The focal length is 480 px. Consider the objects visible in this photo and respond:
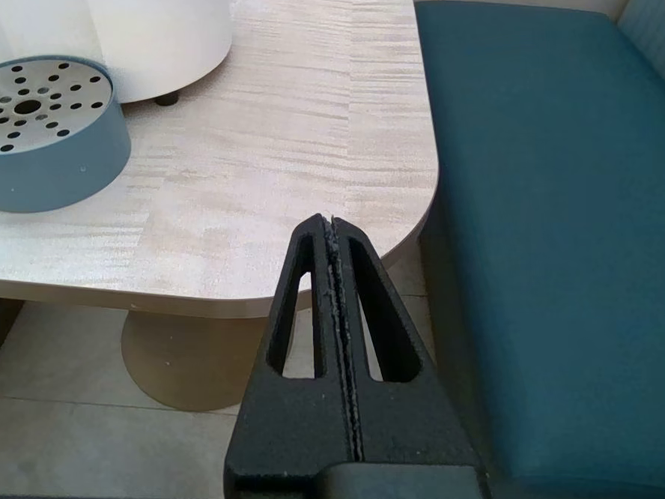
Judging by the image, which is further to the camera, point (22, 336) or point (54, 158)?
point (22, 336)

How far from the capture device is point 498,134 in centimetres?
92.4

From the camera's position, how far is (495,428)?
0.60 m

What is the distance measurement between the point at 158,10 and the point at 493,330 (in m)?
0.54

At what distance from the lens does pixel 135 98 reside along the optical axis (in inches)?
14.95

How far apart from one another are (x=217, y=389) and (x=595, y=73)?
1.04 metres

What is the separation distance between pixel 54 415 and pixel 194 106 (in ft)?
2.76

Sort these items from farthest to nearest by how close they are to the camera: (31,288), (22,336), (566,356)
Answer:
1. (22,336)
2. (566,356)
3. (31,288)

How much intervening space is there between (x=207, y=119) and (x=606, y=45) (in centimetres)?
111.5

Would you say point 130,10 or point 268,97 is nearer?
point 130,10

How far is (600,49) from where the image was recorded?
115.3cm

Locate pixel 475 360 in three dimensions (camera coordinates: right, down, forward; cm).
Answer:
(18.7, 14.6, 66.4)

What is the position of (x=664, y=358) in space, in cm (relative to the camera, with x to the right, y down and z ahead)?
(40.7, 13.5, 63.9)

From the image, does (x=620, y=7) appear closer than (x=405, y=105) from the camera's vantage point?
No

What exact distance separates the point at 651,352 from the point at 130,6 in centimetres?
68.9

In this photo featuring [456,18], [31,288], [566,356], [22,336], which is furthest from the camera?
[456,18]

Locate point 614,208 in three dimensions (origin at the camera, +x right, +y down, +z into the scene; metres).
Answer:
(0.442, -0.064, 0.814)

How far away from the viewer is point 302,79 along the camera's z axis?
1.462 feet

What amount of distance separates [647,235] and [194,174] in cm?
71.7

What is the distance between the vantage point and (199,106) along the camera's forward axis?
40.9 centimetres

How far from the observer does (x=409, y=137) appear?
15.65 inches

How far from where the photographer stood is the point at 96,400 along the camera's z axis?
970 mm

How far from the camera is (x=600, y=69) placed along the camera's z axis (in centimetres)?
109.8
